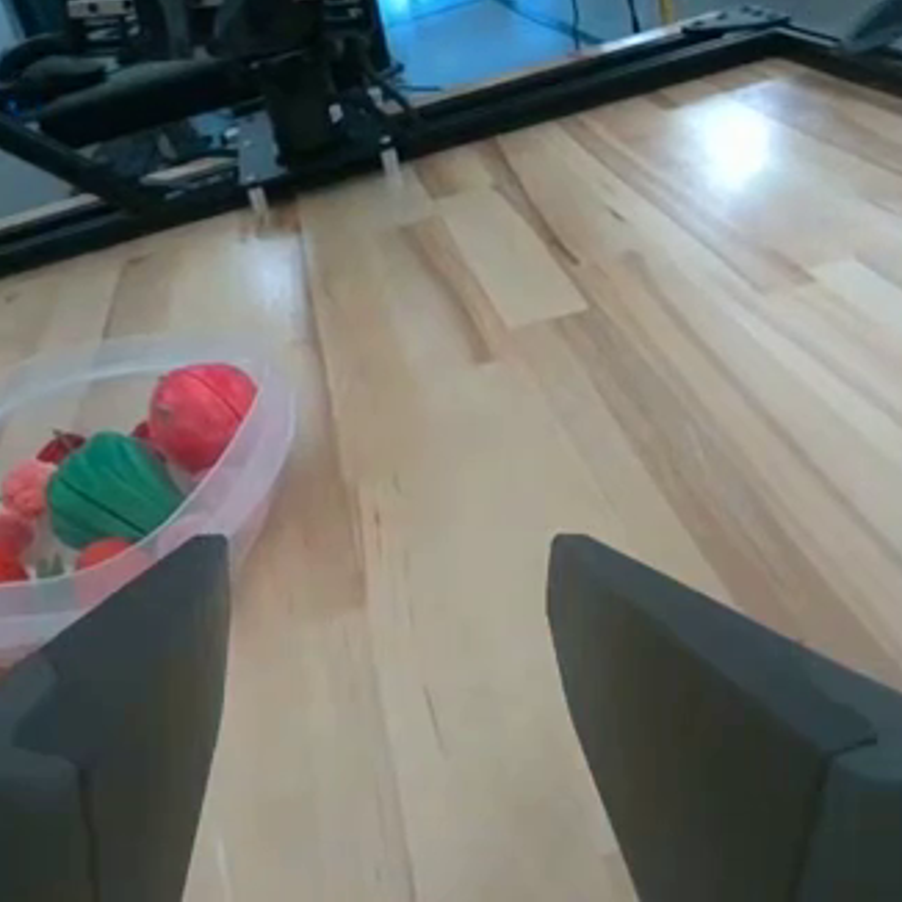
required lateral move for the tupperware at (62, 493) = Left.
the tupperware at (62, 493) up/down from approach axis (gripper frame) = 3.6 in down.
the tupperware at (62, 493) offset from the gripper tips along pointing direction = 8.0 in.
